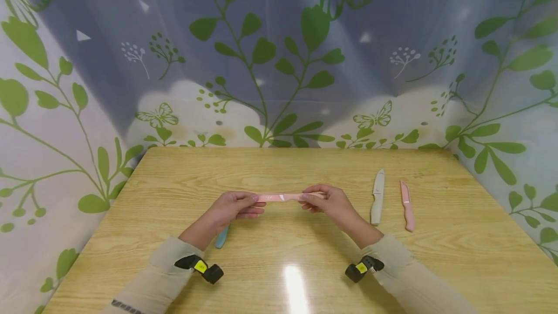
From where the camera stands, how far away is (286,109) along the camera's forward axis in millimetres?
588

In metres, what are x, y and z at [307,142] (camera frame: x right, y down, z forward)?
(0.091, -0.052, 0.709)

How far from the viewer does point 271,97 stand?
0.555m

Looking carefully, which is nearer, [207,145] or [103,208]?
[103,208]

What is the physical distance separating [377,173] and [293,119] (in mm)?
302

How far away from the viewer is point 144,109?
2.021ft

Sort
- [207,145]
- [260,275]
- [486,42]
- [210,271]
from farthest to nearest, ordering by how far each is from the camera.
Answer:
[207,145] → [486,42] → [260,275] → [210,271]

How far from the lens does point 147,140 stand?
2.251 ft

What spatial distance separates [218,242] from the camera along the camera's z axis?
476 mm

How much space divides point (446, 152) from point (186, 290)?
85.1cm

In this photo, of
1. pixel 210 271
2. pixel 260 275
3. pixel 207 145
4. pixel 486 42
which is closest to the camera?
pixel 210 271

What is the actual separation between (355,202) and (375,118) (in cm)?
25.8

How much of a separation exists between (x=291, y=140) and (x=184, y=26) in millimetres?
413

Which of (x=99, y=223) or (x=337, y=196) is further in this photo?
(x=99, y=223)

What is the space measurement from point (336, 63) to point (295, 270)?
0.488 metres

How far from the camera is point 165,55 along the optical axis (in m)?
0.486

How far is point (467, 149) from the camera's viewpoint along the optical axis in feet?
2.147

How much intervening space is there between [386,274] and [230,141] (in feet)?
1.793

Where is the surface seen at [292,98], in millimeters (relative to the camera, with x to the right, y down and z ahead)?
(34, -165, 557)

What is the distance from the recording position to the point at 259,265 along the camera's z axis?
44.5 cm

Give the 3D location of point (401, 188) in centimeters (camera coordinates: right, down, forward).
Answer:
(33.7, 9.6, 60.3)

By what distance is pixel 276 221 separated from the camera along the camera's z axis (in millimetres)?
523

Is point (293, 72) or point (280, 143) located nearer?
point (293, 72)
